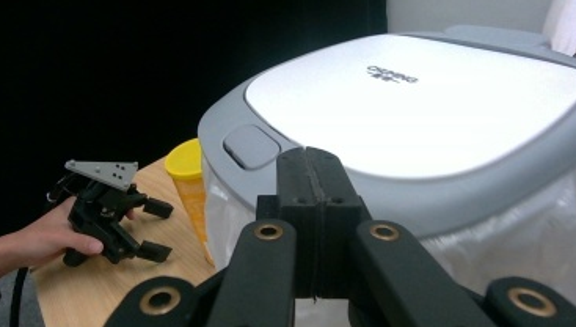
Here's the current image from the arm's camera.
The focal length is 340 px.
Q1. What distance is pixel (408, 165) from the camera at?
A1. roughly 0.140 meters

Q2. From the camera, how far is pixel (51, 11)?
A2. roughly 0.755 meters

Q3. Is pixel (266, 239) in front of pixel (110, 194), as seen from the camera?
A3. yes

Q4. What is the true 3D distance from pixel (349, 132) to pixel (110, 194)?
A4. roughly 0.352 meters

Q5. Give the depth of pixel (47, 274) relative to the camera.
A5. roughly 0.463 meters

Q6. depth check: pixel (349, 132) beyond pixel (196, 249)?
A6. no

